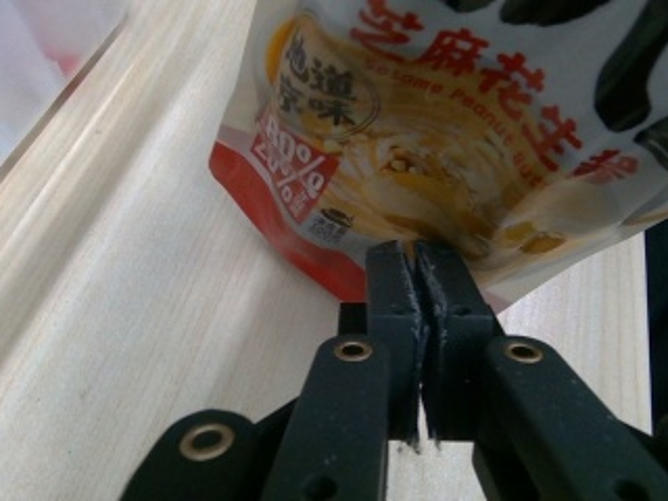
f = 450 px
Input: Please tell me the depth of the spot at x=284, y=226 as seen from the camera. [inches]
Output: 4.4 inches
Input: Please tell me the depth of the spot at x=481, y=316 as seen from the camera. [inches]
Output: 2.7 inches
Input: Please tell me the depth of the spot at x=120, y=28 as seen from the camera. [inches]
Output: 6.9 inches
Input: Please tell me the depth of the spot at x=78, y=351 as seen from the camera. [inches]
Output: 5.1 inches
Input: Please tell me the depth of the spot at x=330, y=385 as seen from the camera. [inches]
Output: 2.4 inches
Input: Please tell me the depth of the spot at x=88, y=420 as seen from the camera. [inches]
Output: 4.8 inches
